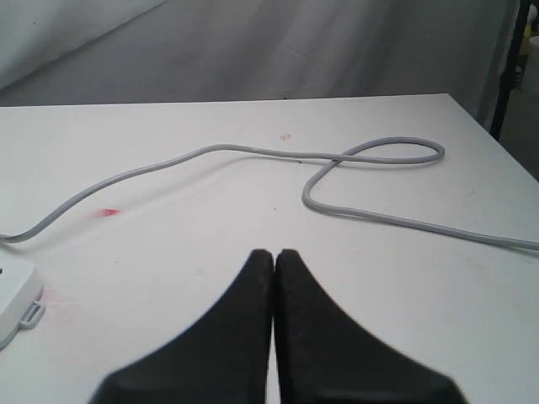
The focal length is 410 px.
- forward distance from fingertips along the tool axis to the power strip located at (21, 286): 6.1 inches.
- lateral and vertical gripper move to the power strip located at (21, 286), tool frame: Left 6.9 inches; down 3.9 inches.
